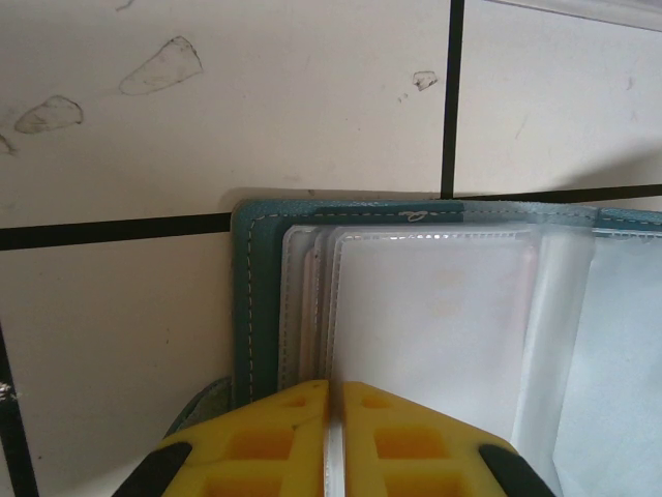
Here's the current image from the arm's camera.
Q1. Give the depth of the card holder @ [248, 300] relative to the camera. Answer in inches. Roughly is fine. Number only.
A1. 4

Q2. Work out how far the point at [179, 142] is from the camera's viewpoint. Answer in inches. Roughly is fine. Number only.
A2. 3

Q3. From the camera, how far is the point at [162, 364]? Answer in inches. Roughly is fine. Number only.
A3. 3

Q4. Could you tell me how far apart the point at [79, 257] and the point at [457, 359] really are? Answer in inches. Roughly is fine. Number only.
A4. 4

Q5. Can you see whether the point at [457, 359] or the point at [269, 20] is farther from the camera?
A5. point at [457, 359]

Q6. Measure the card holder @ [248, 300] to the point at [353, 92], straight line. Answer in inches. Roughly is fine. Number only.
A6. 2

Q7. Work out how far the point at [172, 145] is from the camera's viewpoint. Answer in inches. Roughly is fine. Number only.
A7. 3

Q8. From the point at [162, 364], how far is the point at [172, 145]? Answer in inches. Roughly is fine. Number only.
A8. 2

